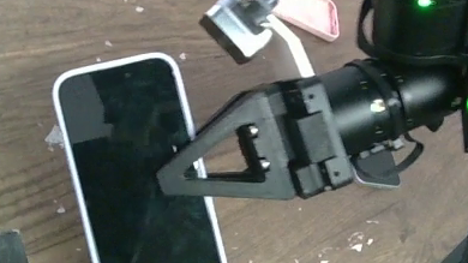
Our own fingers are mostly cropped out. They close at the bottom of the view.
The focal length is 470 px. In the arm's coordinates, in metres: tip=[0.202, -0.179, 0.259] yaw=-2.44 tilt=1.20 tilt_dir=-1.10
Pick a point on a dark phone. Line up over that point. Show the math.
Dark phone: pixel (125, 119)
Going straight down, the gripper lands: below the image
Gap right in the image ≈ 0.006 m
Gap up in the image ≈ 0.131 m
Image right, in the arm's axes = (cos(yaw), sin(yaw)) = (cos(-2.44), sin(-2.44)) = (-0.764, -0.645)
Image up, in the arm's axes = (-sin(yaw), cos(yaw)) = (0.645, -0.764)
Move = gap right × image right + gap up × image up = 0.006 × (-0.764, -0.645) + 0.131 × (0.645, -0.764) = (0.080, -0.104) m
New position = tip + move = (0.202, -0.179) + (0.080, -0.104) = (0.282, -0.283) m
Length of the move = √(0.080² + (-0.104)²) = 0.131 m
Lined up to begin with (within 0.02 m)? 0.131 ≥ 0.02, so no
